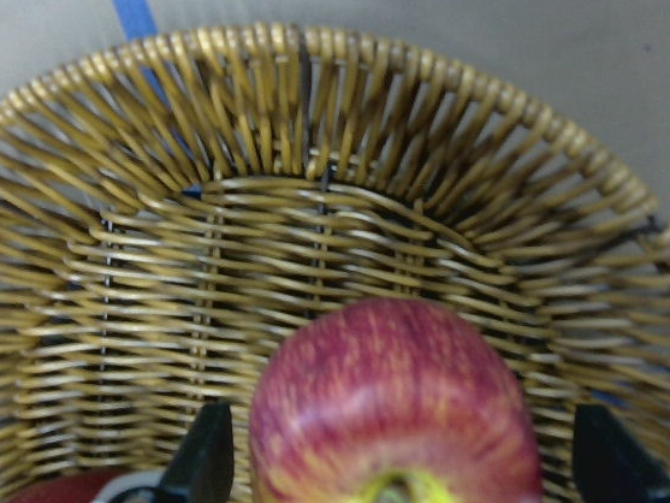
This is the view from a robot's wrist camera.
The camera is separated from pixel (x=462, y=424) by 0.123 m.
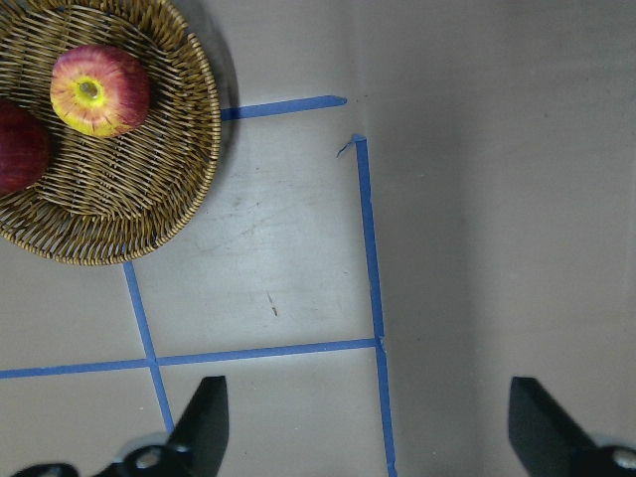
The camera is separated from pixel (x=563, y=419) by 0.112 m.
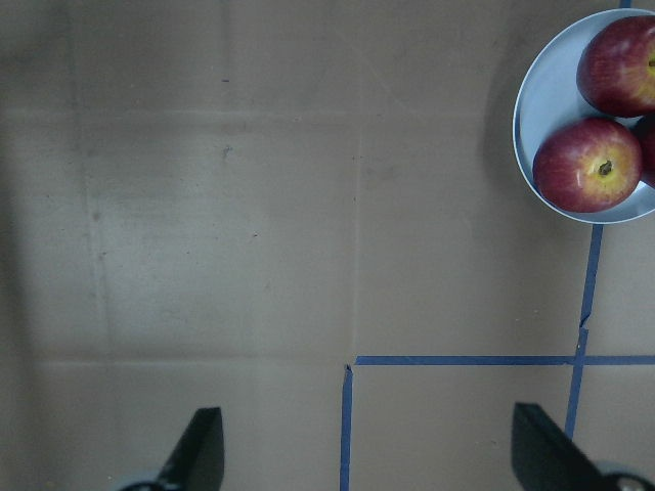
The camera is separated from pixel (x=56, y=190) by 0.437 m.
